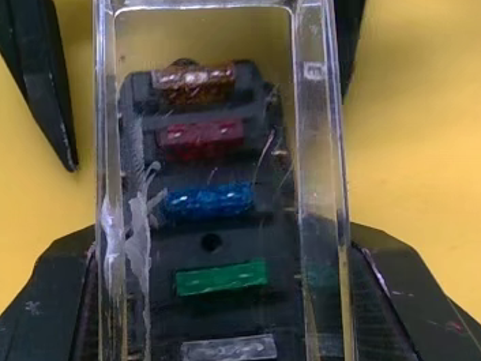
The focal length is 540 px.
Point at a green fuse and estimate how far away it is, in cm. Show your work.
Position in the image: (247, 274)
Edge pixels: (176, 285), (265, 271)
Apparent size = √((265 − 176)² + (285 − 271)²) = 90 px
Physical size ≈ 1.7 cm
Distance = focal length × physical size / apparent size = 540 × 1.7 / 90 = 10.2 cm
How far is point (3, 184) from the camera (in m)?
0.15
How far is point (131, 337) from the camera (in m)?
0.10
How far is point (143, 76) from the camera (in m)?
0.11
